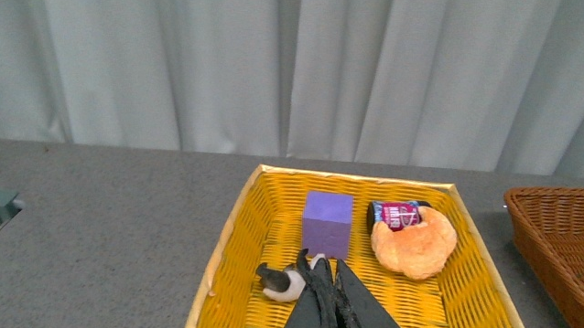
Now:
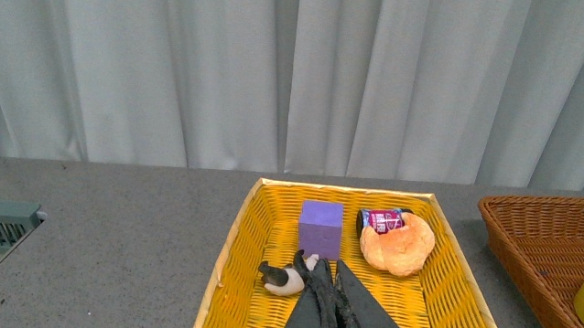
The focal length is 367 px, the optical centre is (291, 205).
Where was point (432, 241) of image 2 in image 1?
[454, 240]
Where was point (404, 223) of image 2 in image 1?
[421, 218]
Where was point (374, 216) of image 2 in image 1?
[388, 209]
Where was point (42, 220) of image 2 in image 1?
[19, 210]
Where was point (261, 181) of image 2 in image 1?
[260, 168]
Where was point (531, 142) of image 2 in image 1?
[560, 126]
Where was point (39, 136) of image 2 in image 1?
[19, 115]
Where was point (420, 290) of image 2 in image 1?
[439, 295]
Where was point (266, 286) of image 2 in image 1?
[265, 291]
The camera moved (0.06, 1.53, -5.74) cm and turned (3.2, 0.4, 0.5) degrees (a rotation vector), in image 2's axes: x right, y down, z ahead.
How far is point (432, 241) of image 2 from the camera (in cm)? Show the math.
Same point in image 1: (454, 240)
Lens distortion: small
Without the rotation = (454, 240) rotated by (-3.2, -0.4, -0.5) degrees = (452, 259)
Shift in x = 452 - 432 = 20 px
Pixels from centre = 452 - 291 = 161 px
Depth = (focal length * move right - pixels from centre * move ahead) / shift = (367 * 0.06 - 161 * (-5.74)) / 20 = (22.02 - (-924.14)) / 20 = 946.16 / 20 = 47.3 cm
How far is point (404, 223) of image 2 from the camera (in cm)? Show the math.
Same point in image 1: (421, 218)
Lens distortion: small
Without the rotation = (421, 218) rotated by (-3.2, -0.4, -0.5) degrees = (419, 237)
Shift in x = 419 - 404 = 15 px
Pixels from centre = 419 - 291 = 128 px
Depth = (focal length * move right - pixels from centre * move ahead) / shift = (367 * 0.06 - 128 * (-5.74)) / 15 = (22.02 - (-734.72)) / 15 = 756.74 / 15 = 50.4 cm
